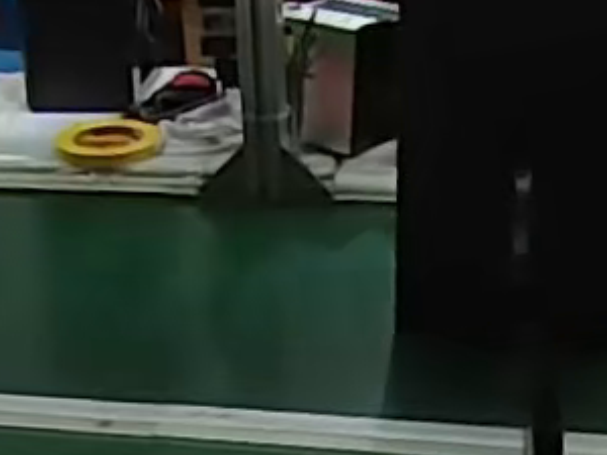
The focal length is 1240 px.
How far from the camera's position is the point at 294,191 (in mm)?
1245

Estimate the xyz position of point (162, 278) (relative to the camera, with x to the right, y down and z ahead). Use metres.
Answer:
(-0.156, 0.056, 1.366)

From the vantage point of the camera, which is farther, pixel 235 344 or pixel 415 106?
pixel 235 344

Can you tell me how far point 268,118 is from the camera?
48.45 inches

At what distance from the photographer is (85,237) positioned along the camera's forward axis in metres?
1.359

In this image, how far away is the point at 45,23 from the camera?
57.12 inches

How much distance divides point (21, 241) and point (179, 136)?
20.8 centimetres

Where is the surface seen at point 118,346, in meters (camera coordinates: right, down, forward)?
(-0.213, 0.137, 1.413)

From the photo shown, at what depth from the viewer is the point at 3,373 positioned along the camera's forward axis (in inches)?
52.03

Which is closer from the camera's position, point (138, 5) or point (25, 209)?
point (25, 209)

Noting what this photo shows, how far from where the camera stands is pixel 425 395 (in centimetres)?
96.9

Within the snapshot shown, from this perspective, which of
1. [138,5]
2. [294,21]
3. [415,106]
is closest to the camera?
[415,106]

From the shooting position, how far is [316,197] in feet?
4.067

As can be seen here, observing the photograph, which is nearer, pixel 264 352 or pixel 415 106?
pixel 415 106

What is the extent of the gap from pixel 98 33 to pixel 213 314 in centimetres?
37.5

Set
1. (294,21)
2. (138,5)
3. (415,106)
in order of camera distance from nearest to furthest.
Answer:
1. (415,106)
2. (294,21)
3. (138,5)

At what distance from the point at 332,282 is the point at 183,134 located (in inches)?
9.71

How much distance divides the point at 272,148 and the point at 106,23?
343 millimetres

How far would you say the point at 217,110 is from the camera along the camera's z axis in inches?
54.72

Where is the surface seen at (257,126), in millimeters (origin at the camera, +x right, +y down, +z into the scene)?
(-46, -101, 1236)

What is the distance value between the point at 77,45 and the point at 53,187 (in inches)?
9.47

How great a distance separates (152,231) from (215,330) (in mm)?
131

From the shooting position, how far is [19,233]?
1.312 m
